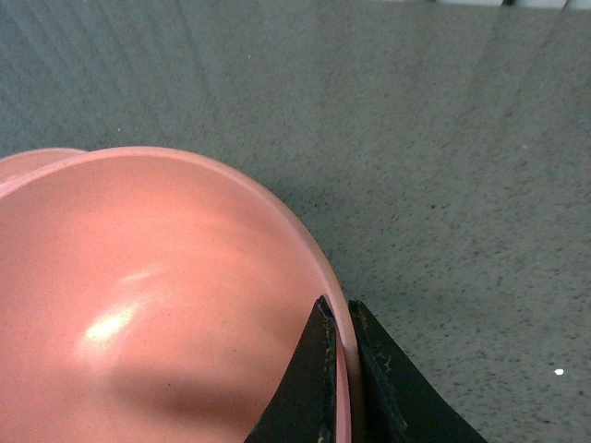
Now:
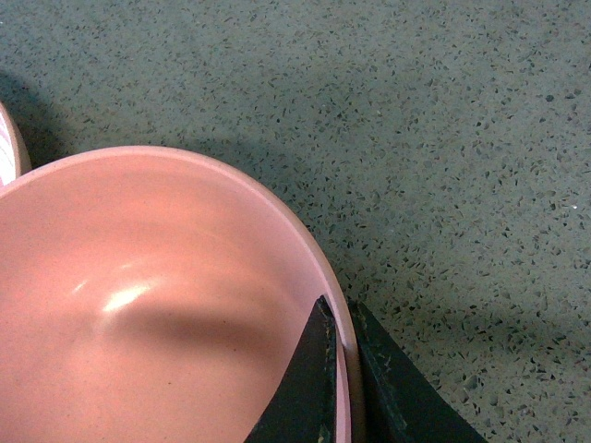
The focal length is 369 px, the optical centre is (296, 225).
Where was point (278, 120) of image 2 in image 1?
hidden
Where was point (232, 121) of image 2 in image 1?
hidden
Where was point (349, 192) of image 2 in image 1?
hidden
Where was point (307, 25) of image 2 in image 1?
[303, 151]
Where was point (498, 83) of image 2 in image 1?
[404, 196]
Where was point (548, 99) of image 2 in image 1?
[430, 207]
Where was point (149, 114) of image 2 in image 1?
hidden
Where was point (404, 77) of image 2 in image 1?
[354, 187]
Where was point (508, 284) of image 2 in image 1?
[395, 304]
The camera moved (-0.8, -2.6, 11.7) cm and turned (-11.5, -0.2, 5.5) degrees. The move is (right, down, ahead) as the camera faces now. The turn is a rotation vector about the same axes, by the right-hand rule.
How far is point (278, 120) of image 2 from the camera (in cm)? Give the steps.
In image 1: hidden, so can't triangulate
Estimated depth ≈ 17.2 cm
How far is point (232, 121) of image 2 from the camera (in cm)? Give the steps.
In image 1: hidden, so can't triangulate
Estimated depth ≈ 17.6 cm
